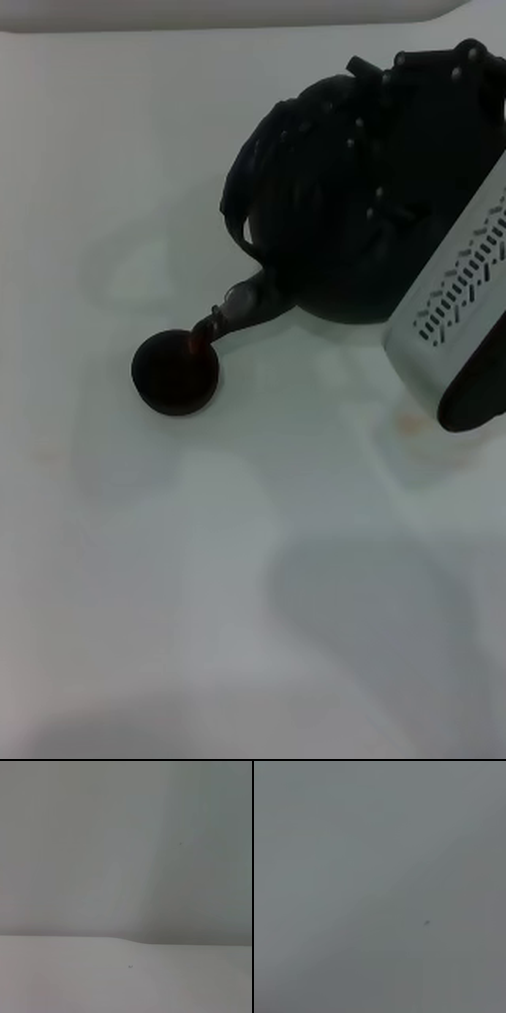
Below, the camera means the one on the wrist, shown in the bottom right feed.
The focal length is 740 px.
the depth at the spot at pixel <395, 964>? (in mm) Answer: Roughly 507 millimetres.
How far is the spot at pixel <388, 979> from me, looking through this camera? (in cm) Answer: It's about 50.7 centimetres away.
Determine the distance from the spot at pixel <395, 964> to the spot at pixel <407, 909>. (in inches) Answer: 1.5 inches
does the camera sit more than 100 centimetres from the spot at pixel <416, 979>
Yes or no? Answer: no
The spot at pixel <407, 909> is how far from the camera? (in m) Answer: Depth: 0.511 metres.
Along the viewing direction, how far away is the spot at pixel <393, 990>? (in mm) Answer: Somewhere near 504 millimetres.
